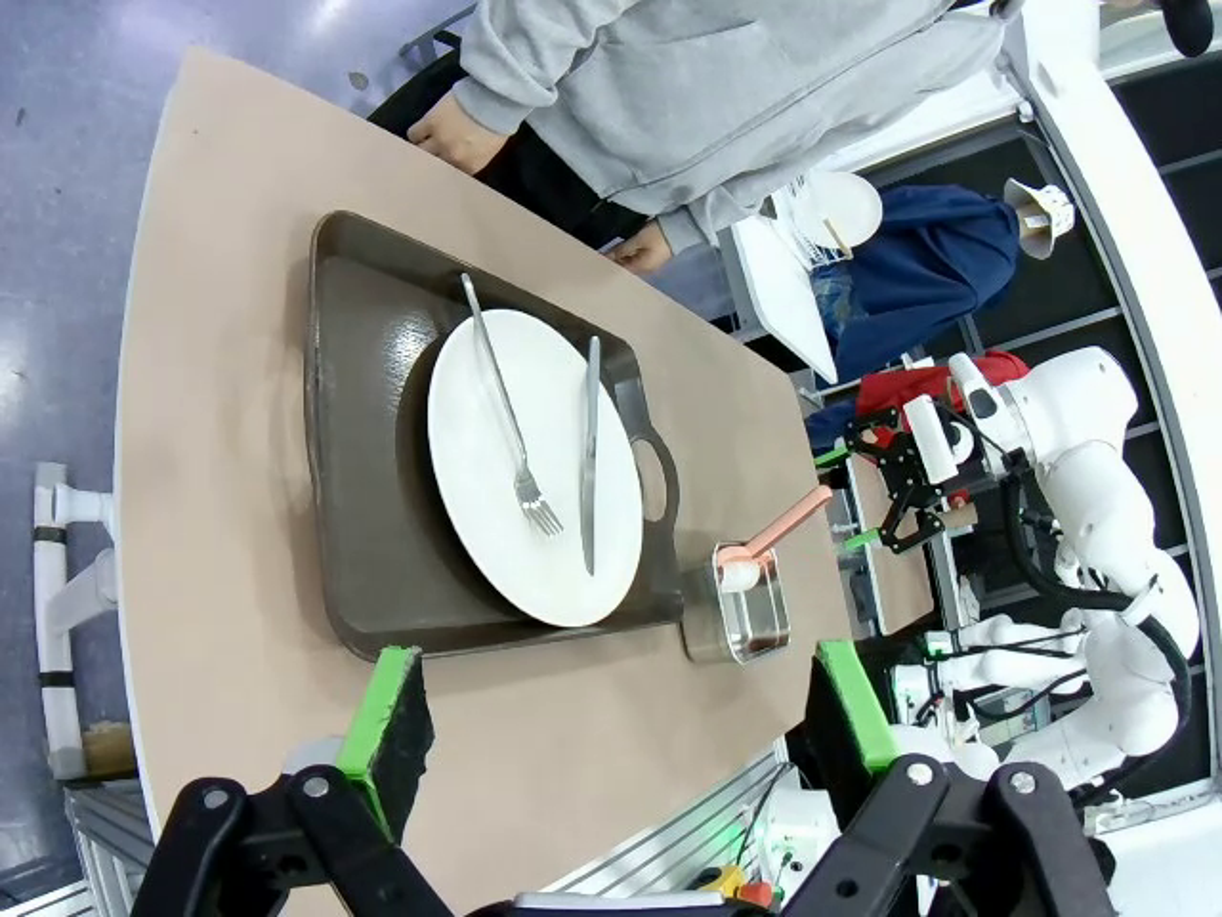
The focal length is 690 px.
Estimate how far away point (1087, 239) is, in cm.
406.2
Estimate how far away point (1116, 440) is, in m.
0.554
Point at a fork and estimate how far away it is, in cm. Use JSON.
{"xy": [537, 511], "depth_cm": 52.0}
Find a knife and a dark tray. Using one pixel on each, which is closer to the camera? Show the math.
Knife: at (596, 344), depth ≈ 62.7 cm
Dark tray: at (401, 577), depth ≈ 41.1 cm
Comparison: 41.1 < 62.7
Answer: dark tray
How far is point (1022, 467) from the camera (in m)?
0.603
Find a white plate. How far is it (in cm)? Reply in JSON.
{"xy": [537, 572], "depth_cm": 50.5}
